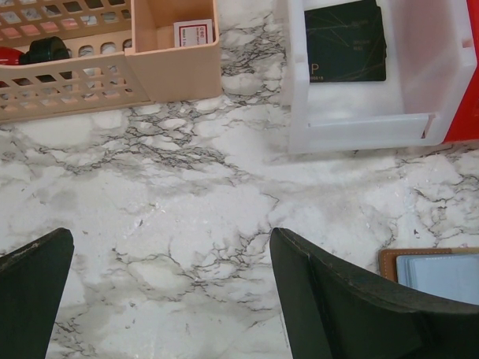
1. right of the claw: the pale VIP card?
Yep
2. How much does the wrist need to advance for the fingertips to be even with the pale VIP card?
24.5 centimetres
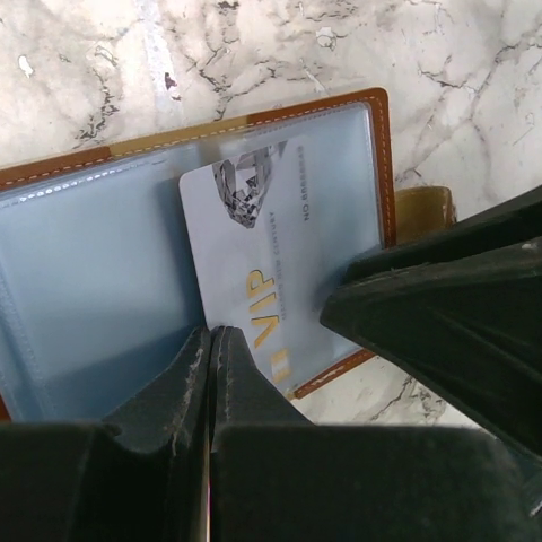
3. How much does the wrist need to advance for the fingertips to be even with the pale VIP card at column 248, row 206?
2.9 centimetres
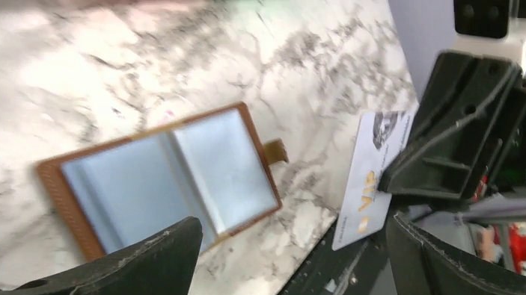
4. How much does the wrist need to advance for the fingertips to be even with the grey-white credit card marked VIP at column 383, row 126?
5.9 centimetres
